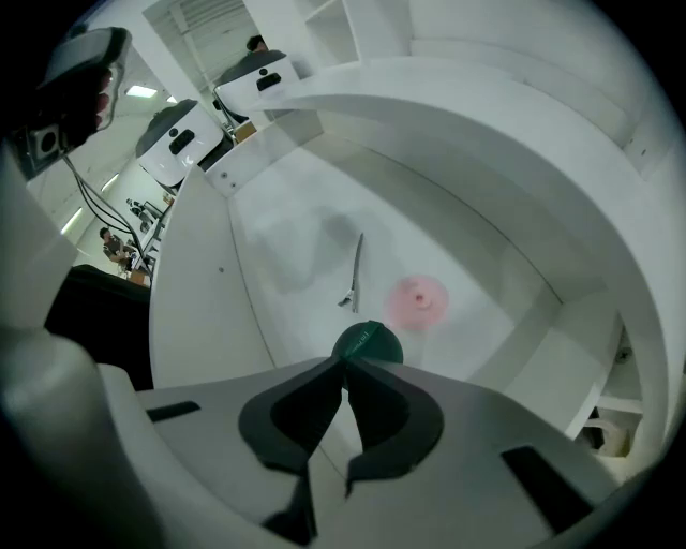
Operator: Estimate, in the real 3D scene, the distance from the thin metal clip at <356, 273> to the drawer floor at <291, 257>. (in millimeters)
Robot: I get 87 mm.
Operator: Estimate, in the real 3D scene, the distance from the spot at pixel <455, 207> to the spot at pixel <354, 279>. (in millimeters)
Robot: I get 148 mm.
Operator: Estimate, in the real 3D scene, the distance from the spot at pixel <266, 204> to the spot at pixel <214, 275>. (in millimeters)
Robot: I get 159 mm.
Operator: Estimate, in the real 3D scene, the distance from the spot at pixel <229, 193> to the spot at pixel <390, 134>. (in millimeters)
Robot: I get 358 mm.
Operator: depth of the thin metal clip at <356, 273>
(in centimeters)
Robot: Roughly 16.6 cm from the viewpoint.
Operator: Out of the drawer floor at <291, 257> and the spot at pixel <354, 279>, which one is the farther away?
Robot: The drawer floor at <291, 257> is more distant.
